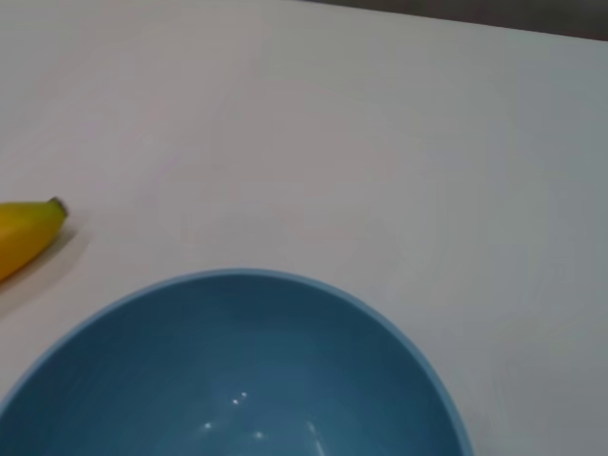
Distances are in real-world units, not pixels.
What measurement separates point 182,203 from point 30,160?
0.115 m

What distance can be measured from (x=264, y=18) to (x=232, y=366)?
13.17 inches

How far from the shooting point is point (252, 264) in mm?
298

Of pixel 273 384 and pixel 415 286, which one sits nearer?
pixel 273 384

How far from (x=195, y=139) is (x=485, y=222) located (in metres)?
0.187

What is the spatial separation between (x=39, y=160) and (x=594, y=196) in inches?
12.95

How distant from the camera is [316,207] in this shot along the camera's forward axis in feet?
1.057

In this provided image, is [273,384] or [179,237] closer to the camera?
[273,384]

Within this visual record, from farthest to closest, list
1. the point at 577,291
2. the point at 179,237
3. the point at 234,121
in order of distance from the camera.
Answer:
the point at 234,121 > the point at 179,237 > the point at 577,291

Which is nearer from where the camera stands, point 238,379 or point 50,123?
point 238,379

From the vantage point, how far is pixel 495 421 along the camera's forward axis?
230 mm

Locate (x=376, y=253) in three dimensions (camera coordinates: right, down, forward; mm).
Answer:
(37, 13, 296)

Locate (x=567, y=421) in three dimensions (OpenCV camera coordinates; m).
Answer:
(0.103, 0.076, 0.228)

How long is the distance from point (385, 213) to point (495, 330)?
87mm

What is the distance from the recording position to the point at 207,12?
494 millimetres

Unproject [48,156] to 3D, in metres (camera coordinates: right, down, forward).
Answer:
(-0.163, -0.045, 0.377)

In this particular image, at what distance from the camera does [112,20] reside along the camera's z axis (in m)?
0.500

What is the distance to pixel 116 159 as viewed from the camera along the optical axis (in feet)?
1.208

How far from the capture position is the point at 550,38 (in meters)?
0.418

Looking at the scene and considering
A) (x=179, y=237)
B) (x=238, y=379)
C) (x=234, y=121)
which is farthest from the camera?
(x=234, y=121)

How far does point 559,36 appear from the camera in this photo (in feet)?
1.378

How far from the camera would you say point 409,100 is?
1.260 feet

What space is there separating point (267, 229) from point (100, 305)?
0.302 feet
